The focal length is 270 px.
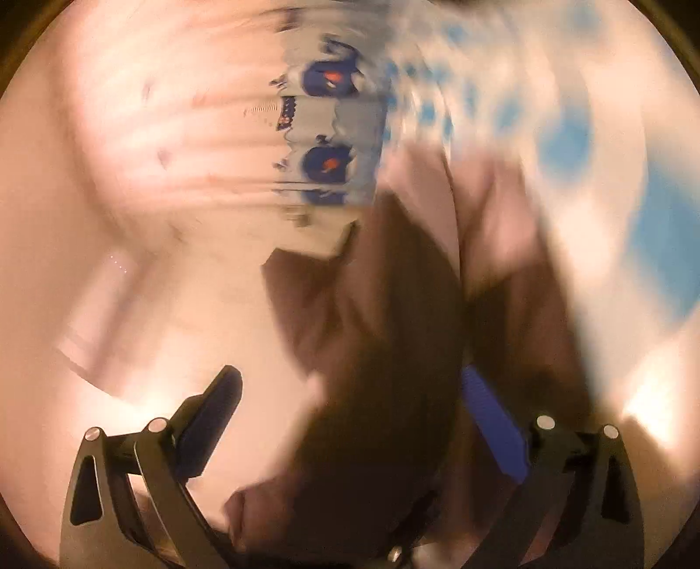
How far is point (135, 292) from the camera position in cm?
140.4

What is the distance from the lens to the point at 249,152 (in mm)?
1070

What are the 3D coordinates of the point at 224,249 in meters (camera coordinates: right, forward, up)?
(-0.853, 1.657, 0.300)

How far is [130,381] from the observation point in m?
1.11

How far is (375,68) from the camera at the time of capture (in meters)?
0.69

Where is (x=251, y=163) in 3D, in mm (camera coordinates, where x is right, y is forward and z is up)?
(-475, 1117, 623)

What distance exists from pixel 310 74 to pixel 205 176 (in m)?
0.78

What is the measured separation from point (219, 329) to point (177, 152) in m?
1.02

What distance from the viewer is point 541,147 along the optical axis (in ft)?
0.44

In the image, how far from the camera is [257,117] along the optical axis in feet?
3.02

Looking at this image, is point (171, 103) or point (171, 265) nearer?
point (171, 103)

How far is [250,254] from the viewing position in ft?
5.42

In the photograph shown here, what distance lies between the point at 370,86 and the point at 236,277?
130.1 cm

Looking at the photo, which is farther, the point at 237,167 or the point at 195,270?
the point at 195,270

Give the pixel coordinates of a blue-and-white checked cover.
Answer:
(569, 140)

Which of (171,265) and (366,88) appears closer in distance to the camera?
(366,88)

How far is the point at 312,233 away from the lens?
5.246 ft

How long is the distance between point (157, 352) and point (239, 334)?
1.804 feet
